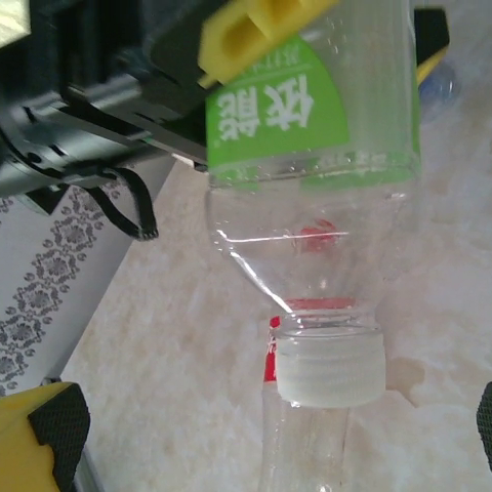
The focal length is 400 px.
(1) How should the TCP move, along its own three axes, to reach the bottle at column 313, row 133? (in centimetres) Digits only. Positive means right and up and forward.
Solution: (+0.7, +5.5, +3.1)
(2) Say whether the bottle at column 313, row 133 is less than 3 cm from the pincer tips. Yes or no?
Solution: No.
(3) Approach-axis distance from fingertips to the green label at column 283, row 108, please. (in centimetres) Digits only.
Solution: 3.5
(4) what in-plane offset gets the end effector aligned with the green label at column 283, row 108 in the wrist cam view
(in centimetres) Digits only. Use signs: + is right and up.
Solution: (+0.0, +6.1)
